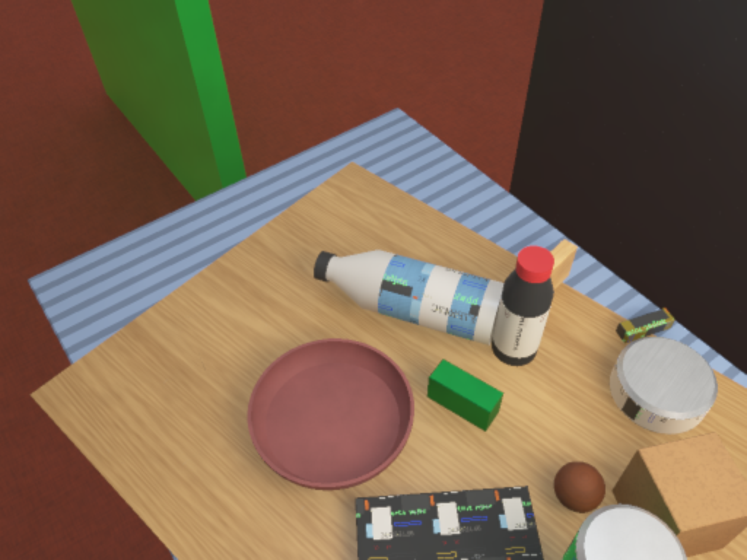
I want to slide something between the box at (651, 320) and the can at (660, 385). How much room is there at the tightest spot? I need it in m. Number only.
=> 0.015
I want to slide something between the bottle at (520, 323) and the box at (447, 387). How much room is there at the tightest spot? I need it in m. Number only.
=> 0.049
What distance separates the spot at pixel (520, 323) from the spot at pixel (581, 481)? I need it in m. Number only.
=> 0.140
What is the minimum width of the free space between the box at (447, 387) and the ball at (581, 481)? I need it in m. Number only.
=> 0.069
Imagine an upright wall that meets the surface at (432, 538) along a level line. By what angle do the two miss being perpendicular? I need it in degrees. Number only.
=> 0
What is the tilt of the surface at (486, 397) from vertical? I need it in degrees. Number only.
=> 90
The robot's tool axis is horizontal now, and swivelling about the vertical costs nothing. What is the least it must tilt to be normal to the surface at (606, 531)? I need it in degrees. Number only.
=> 90
